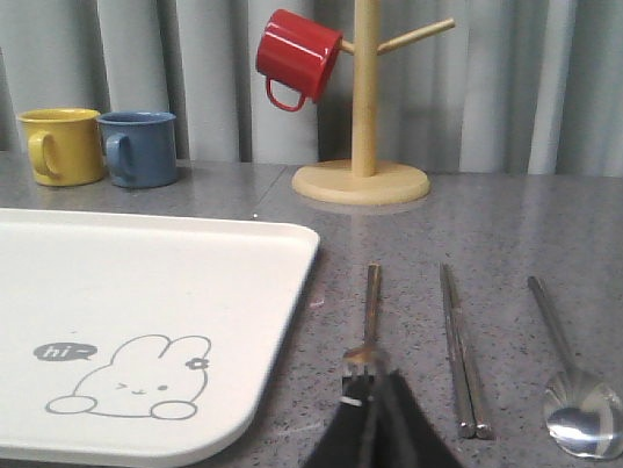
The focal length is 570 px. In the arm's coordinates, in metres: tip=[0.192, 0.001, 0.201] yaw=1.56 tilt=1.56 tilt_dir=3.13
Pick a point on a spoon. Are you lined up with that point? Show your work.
Spoon: at (574, 389)
Spot straight below the gripper: below the image
Offset right in the image ≈ 0.098 m
Offset up in the image ≈ 0.144 m
Image right, in the arm's axes = (cos(yaw), sin(yaw)) = (cos(1.56), sin(1.56)) = (0.011, 1.000)
Image up, in the arm's axes = (-sin(yaw), cos(yaw)) = (-1.000, 0.011)
Move = offset right * image right + offset up * image up = 0.098 * (0.011, 1.000) + 0.144 * (-1.000, 0.011) = (-0.143, 0.100) m
New position = tip + move = (0.192, 0.001) + (-0.143, 0.100) = (0.049, 0.101) m
Length of the move = sqrt((-0.143)^2 + 0.100^2) = 0.174 m
Lined up (within 0.02 m)? 0.174 >= 0.02, so no
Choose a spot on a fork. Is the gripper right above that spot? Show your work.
Fork: at (369, 317)
Spot straight below the gripper: below the image
Offset right in the image ≈ -0.002 m
Offset up in the image ≈ 0.213 m
Image right, in the arm's axes = (cos(yaw), sin(yaw)) = (cos(1.56), sin(1.56)) = (0.011, 1.000)
Image up, in the arm's axes = (-sin(yaw), cos(yaw)) = (-1.000, 0.011)
Move = offset right * image right + offset up * image up = -0.002 * (0.011, 1.000) + 0.213 * (-1.000, 0.011) = (-0.213, 0.000) m
New position = tip + move = (0.192, 0.001) + (-0.213, 0.000) = (-0.021, 0.001) m
Length of the move = sqrt((-0.213)^2 + 0.000^2) = 0.213 m
Lined up (within 0.02 m)? 0.213 >= 0.02, so no
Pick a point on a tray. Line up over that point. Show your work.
Tray: at (140, 302)
Spot straight below the gripper: below the image
Offset right in the image ≈ -0.142 m
Offset up in the image ≈ 0.222 m
Image right, in the arm's axes = (cos(yaw), sin(yaw)) = (cos(1.56), sin(1.56)) = (0.011, 1.000)
Image up, in the arm's axes = (-sin(yaw), cos(yaw)) = (-1.000, 0.011)
Move = offset right * image right + offset up * image up = -0.142 * (0.011, 1.000) + 0.222 * (-1.000, 0.011) = (-0.224, -0.140) m
New position = tip + move = (0.192, 0.001) + (-0.224, -0.140) = (-0.032, -0.139) m
Length of the move = sqrt((-0.224)^2 + (-0.140)^2) = 0.264 m
Lined up to begin with (within 0.02 m)? 0.264 >= 0.02, so no
